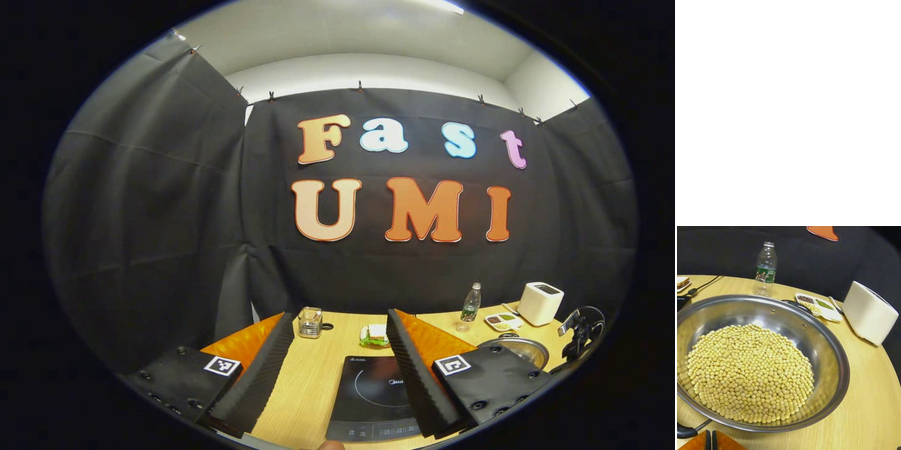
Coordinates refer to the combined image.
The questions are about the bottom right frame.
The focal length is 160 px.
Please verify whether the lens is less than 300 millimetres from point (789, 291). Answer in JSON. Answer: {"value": false}
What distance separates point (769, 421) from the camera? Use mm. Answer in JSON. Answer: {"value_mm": 174}
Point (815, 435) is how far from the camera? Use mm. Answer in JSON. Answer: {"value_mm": 193}
